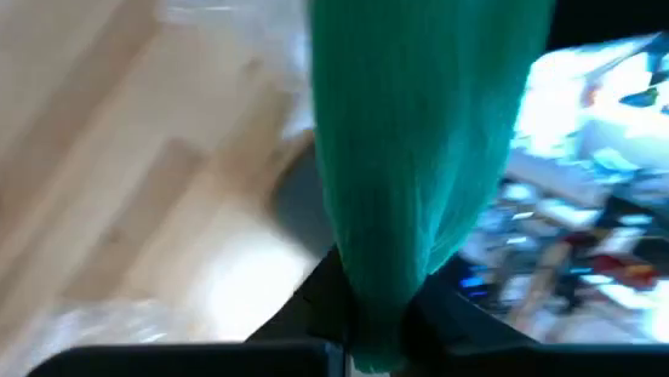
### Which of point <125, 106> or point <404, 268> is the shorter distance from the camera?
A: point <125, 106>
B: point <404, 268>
B

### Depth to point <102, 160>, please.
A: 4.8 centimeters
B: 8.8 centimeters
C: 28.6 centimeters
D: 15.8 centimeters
C

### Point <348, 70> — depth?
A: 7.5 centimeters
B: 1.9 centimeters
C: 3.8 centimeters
A

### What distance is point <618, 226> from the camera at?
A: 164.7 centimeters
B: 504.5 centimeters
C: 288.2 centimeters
C

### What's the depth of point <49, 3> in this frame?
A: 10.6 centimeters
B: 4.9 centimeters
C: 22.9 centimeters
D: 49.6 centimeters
C

